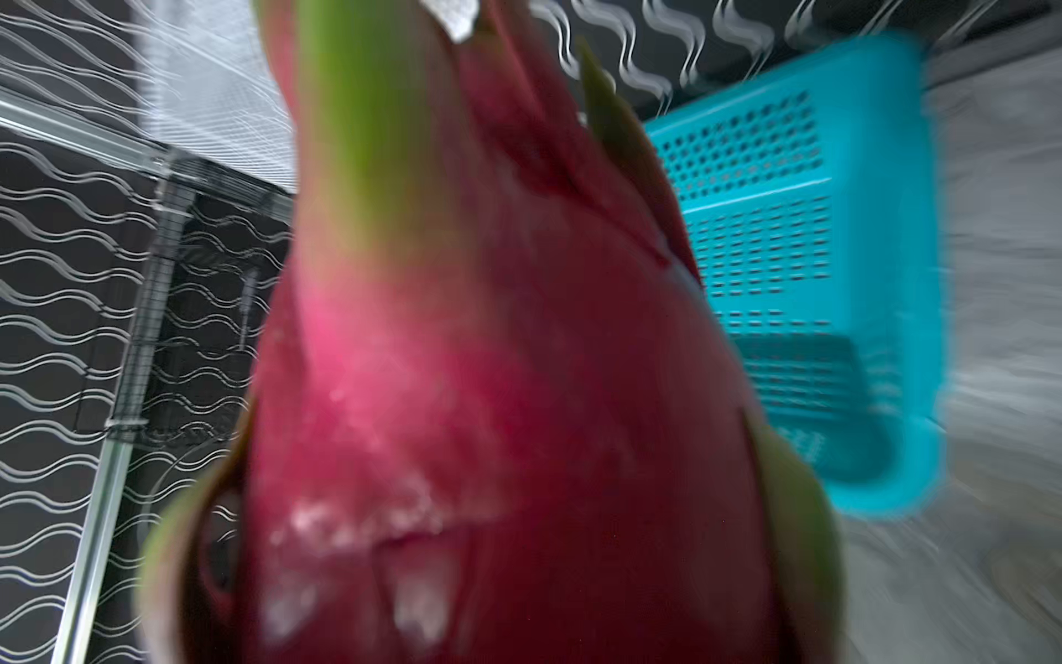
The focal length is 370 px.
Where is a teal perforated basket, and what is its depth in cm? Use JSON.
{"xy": [798, 160], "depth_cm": 31.2}
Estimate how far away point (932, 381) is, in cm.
18.3
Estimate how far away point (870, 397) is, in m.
0.24
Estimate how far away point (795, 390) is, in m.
0.30
